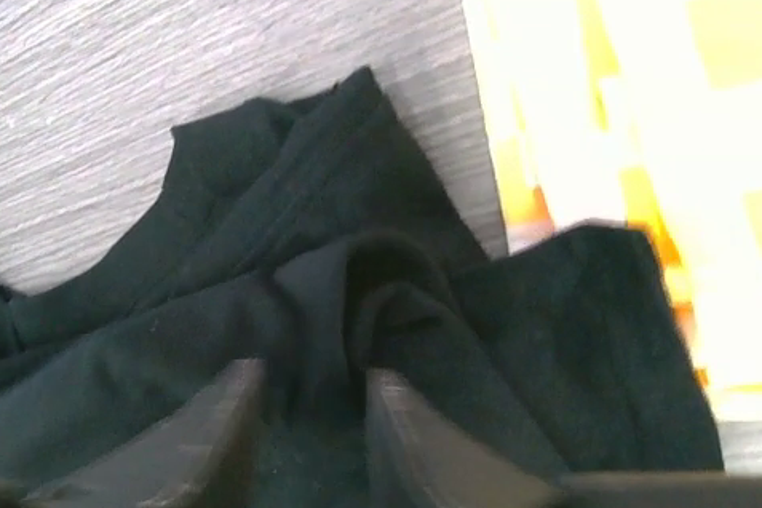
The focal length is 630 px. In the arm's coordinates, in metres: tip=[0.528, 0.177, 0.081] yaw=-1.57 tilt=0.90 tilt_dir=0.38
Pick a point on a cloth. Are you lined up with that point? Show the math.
Cloth: pixel (305, 243)
Spot straight below the gripper: (353, 367)
Offset right in the picture ≈ -0.019 m
Offset up in the picture ≈ 0.035 m
Picture right, in the arm's axes = (cos(yaw), sin(yaw)) = (cos(-1.57), sin(-1.57)) = (0.001, -1.000)
Picture up, in the arm's axes = (-sin(yaw), cos(yaw)) = (1.000, 0.001)
Move = offset right * picture right + offset up * picture up = -0.019 * (0.001, -1.000) + 0.035 * (1.000, 0.001) = (0.035, 0.019) m
New position = tip + move = (0.528, 0.177) + (0.035, 0.019) = (0.563, 0.196) m
Distance to move = sqrt(0.035^2 + 0.019^2) = 0.040 m
Lined up (within 0.02 m)? 0.040 >= 0.02, so no
